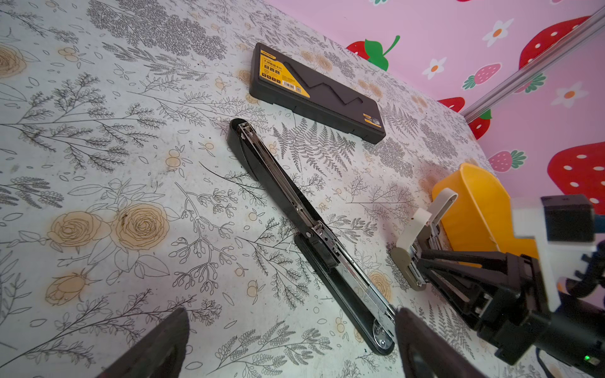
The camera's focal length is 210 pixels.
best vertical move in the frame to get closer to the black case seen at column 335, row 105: up
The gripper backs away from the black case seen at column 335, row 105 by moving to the left.
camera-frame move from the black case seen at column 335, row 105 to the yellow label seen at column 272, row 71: 0.099 m to the left, 0.029 m up and 0.042 m back
